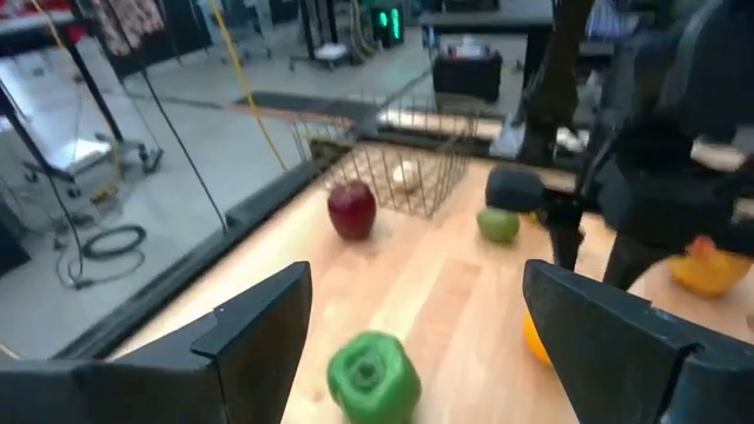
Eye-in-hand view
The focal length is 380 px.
Input: Suppose the image is rotated 180 degrees. Which of the green pepper at (372, 377) or the apple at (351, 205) would end up nearer the top edge?
Output: the green pepper
Input: Suppose you tipped the photo onto its side so its top edge faced right. Which of the green pepper at (372, 377) or the apple would sit nearer the left edge?
Output: the green pepper
